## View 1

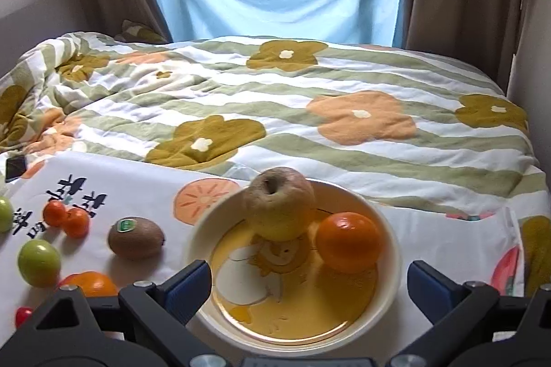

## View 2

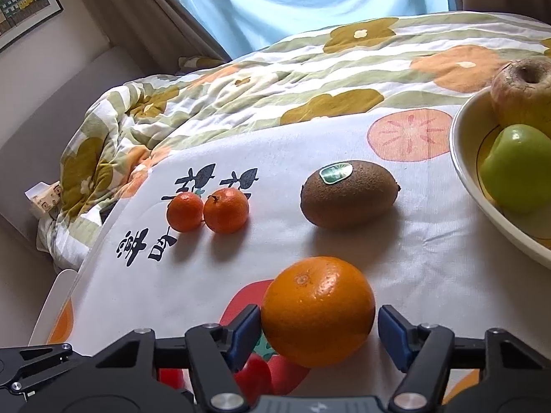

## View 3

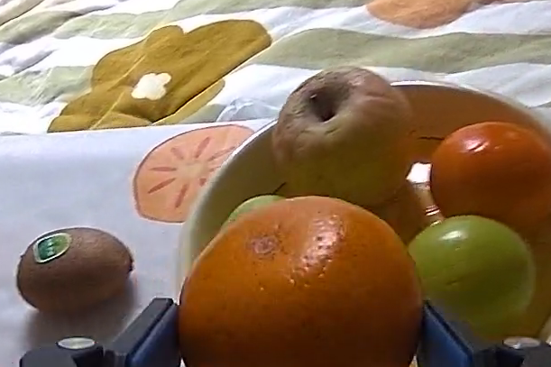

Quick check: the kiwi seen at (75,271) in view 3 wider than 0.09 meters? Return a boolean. False
